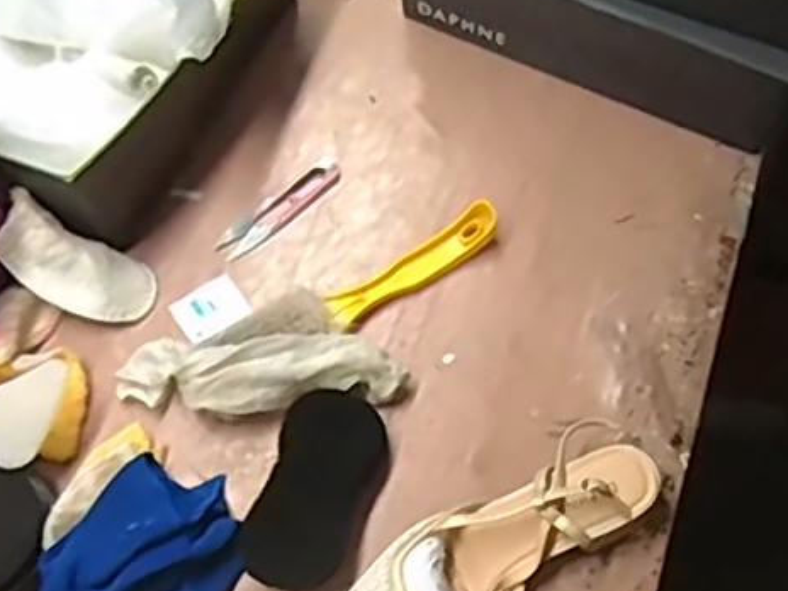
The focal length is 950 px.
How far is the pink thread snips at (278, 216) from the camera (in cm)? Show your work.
Endpoints: (221, 251), (337, 163)
True size ≈ 10.5 cm
Size in pixels = √((337 - 221)² + (251 - 163)²) = 146 px
Depth = focal length × true size / size in pixels = 950 × 10.5 / 146 = 68.3 cm
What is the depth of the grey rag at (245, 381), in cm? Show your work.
Endpoints: (117, 382), (409, 374)
True size ≈ 19.2 cm
Size in pixels = √((409 - 117)² + (382 - 374)²) = 292 px
Depth = focal length × true size / size in pixels = 950 × 19.2 / 292 = 62.5 cm
